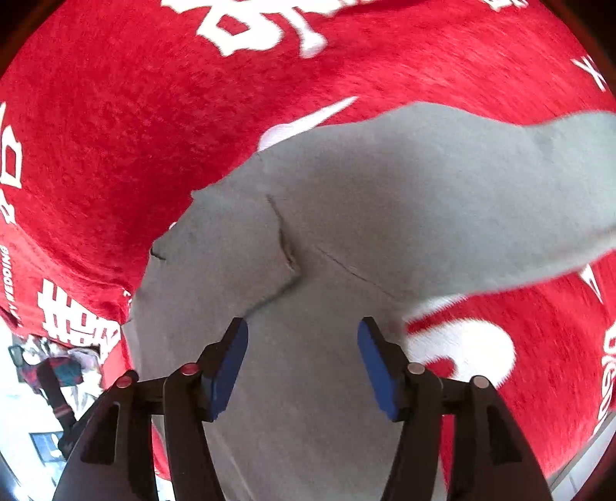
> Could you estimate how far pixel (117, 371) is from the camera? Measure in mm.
About 470 mm.
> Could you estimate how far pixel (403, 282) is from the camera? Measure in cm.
About 15 cm.
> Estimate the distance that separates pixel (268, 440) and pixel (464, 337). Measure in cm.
About 17 cm.
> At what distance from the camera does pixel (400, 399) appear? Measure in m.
About 0.06 m.
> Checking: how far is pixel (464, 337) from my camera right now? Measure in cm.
About 12 cm.
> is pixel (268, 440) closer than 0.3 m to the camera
Yep.
